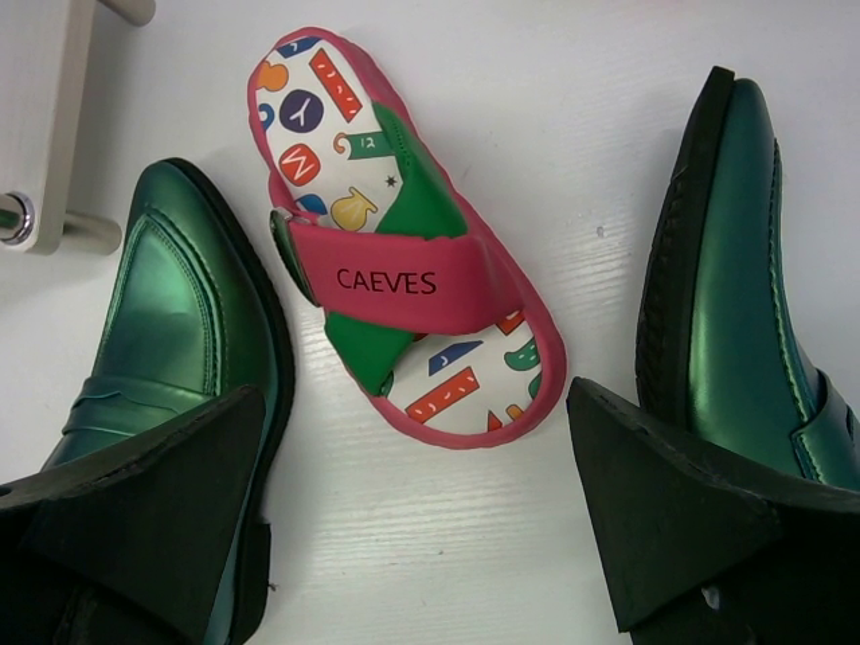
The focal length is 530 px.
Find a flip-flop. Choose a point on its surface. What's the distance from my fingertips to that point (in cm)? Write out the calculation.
Where the fingertips would meet: at (413, 395), depth ≈ 14.9 cm
Flip-flop: at (440, 328), depth ≈ 22.7 cm
Ahead = object depth - fingertip depth = 22.7 - 14.9 = 7.8 cm
Right of the fingertips ≈ 0.8 cm
Down from the fingertips ≈ -1.8 cm
Straight-line distance = sqrt(ahead^2 + right^2 + down^2) = sqrt(7.8^2 + 0.8^2 + (-1.8)^2) = 8.0 cm
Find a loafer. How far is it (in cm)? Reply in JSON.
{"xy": [195, 328], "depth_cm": 28.9}
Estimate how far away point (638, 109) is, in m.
0.284
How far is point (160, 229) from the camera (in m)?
0.291
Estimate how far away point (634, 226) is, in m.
0.284
